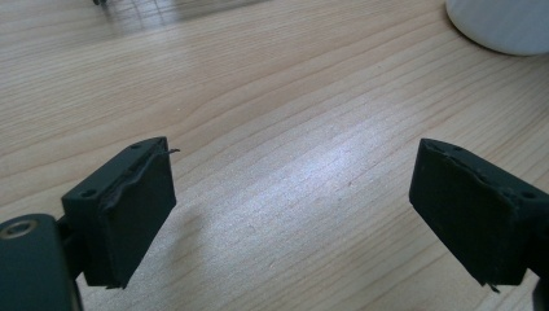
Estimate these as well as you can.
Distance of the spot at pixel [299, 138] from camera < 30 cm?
Yep
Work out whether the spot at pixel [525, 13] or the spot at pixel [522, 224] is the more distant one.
The farther one is the spot at pixel [525, 13].
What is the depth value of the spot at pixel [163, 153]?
Roughly 9 cm from the viewpoint.
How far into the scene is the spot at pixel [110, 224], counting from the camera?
6 cm or so.
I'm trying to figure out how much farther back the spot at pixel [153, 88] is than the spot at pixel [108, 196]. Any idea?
Around 8 cm, I think.
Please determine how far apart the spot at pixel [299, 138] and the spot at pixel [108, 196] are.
Around 9 cm.
